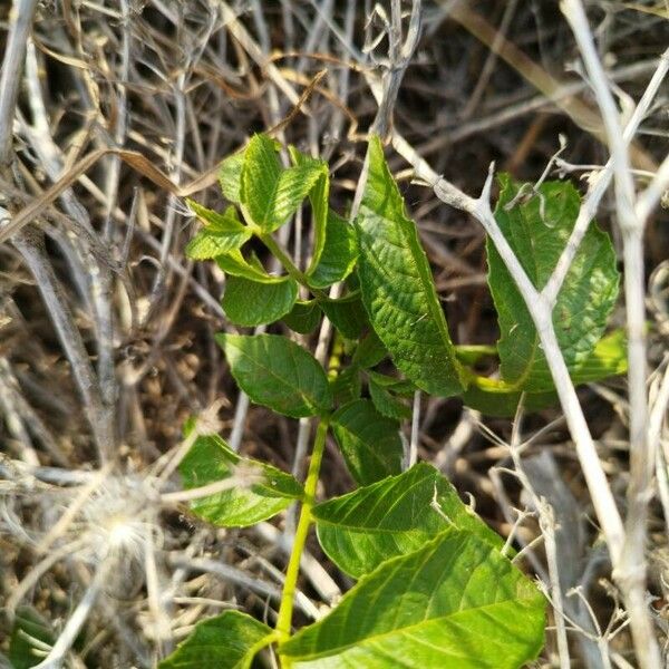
How far does the green stem at 301,536 lie from the point of view of this shot? I need it in mm. Format: JSON
Answer:
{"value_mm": 354}
How far does the green leaflet at 430,614 lie from the point of view of this shot? I need it in mm. Format: JSON
Answer:
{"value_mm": 323}
How far does the surface at 127,535 lie from the point of view of this shot? I need it in mm. Format: JSON
Answer:
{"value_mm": 353}
How far does the surface at 313,144 lie from the point of view of this shot? I need it in mm. Format: JSON
Answer:
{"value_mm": 455}
How far does the surface at 408,529 lie from the point of view of this shot? I need it in mm. Format: JSON
Answer:
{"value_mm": 352}
How far does the surface at 375,350 lie from the point of view of this shot? I need it in mm. Format: JSON
Answer:
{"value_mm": 382}
How far is the green leaflet at 430,614 away from the green stem at 301,536? I need it in mm. Format: JSON
Answer:
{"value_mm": 49}
How far from the surface at 408,529 is the surface at 127,535? I need it in mm. Format: JSON
Answer:
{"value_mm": 80}
